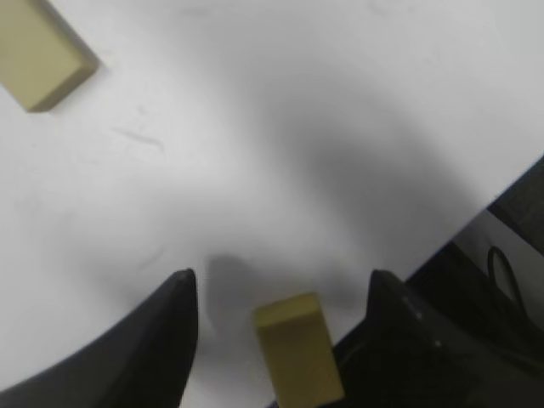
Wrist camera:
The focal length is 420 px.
- Could you tell me the side and height adjustment to line the gripper up with the yellow eraser at (291, 327) in centimetres? Answer in JSON. Count left and up as positive.
- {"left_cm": -0.4, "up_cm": -1.6}
- How much does the wrist need to advance for the fingertips to be even with the yellow eraser at (291, 327) in centimetres? Answer in JSON.
- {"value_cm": 0.7}
